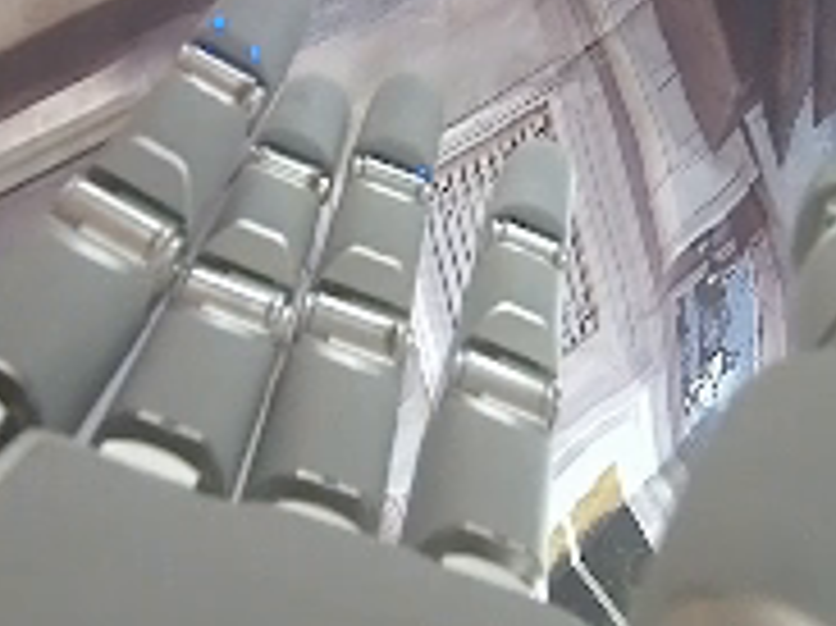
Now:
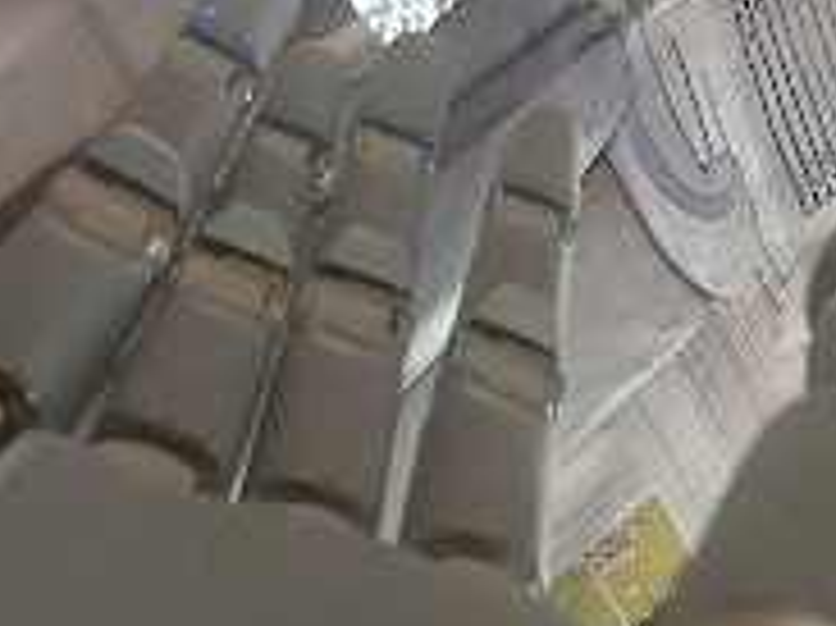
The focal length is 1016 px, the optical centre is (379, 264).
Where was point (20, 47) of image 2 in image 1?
out of view
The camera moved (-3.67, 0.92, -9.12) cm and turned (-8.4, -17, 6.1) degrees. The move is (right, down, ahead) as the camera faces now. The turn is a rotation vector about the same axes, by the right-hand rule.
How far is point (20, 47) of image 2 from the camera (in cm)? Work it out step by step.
In image 1: out of view, so can't triangulate
Estimated depth: about 60.1 cm
